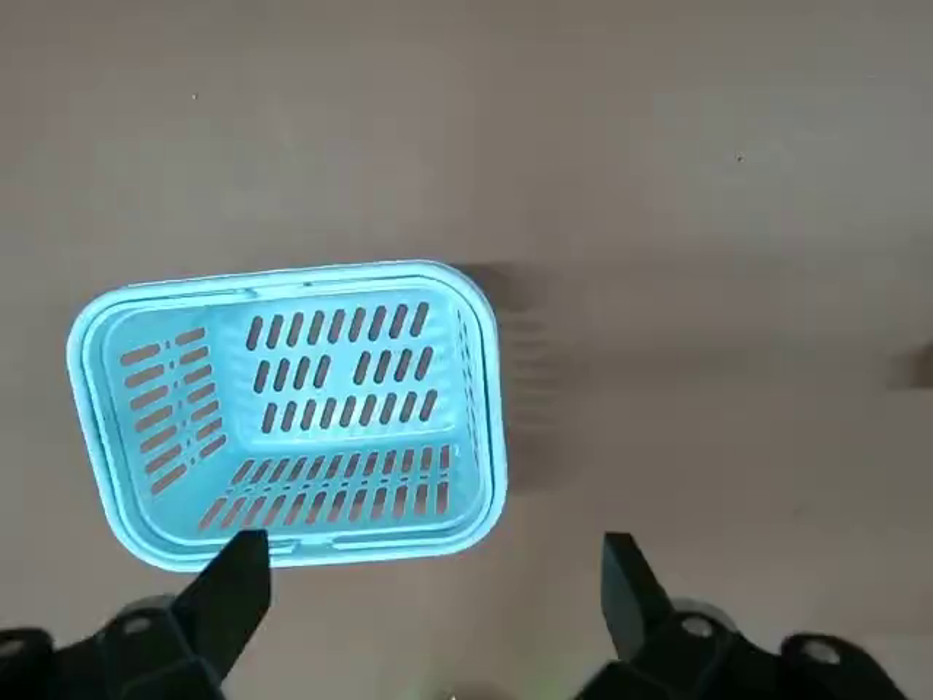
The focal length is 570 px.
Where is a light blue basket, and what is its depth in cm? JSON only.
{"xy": [318, 407], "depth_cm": 61.6}
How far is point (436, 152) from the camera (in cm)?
55.7
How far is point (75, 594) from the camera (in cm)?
67.3
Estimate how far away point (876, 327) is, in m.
0.595
